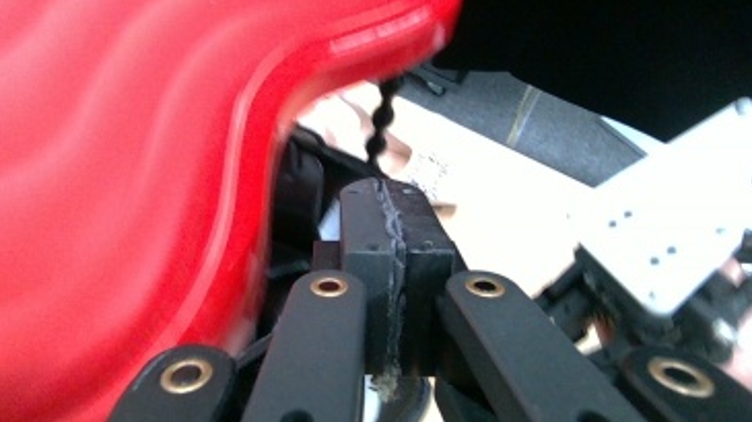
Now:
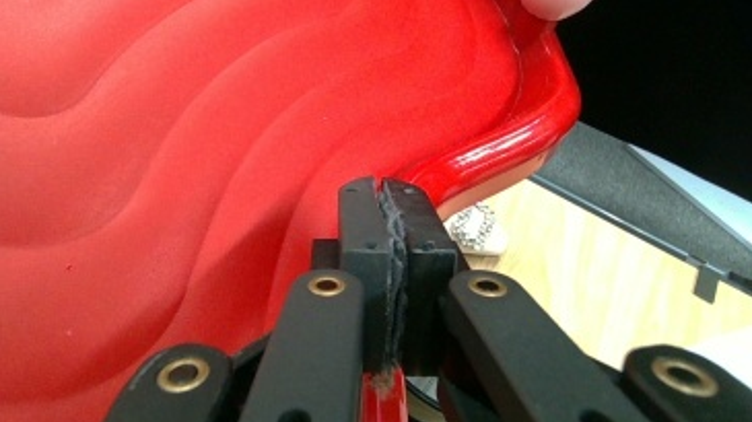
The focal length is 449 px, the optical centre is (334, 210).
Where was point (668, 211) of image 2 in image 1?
hidden
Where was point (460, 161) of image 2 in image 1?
[341, 41]
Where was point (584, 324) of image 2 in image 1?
[538, 269]
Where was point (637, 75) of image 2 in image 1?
[603, 46]
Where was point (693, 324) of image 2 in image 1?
hidden
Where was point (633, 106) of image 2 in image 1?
[601, 77]
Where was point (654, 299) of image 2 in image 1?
hidden
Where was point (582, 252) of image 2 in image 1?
[538, 204]
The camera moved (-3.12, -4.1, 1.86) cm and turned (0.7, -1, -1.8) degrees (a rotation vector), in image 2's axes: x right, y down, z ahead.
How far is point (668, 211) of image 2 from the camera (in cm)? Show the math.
In image 1: hidden, so can't triangulate
Estimated depth ≈ 123.8 cm
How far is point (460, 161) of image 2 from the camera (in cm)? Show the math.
In image 1: (341, 41)
Lens distortion: small
With the camera's turn undone = (341, 41) rotated by (-0.7, 1, 1.8) degrees = (354, 48)
Shift in y = 48 − 161 = -113 px
Pixels from centre = 48 − 210 = -162 px
Depth = (focal length × move down − pixels from centre × move ahead) ÷ shift = (449 × (-4.1) − (-162) × 1.86) ÷ (-113) = (-1840.9 − (-301.32)) ÷ (-113) = -1539.58 ÷ (-113) = 13.6 cm
